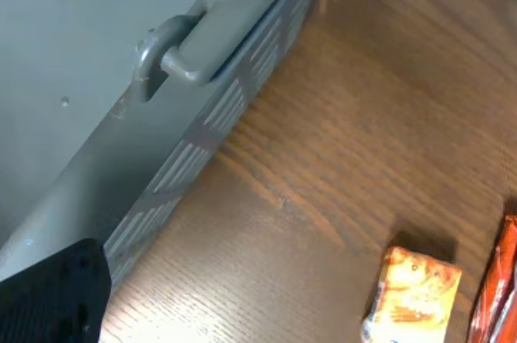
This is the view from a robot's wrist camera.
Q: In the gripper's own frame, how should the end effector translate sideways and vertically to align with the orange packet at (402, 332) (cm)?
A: The gripper should go 5.6 cm right and 21.2 cm down.
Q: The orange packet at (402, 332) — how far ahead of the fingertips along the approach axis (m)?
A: Still 0.147 m.
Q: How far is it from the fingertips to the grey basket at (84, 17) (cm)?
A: That's about 31.1 cm.
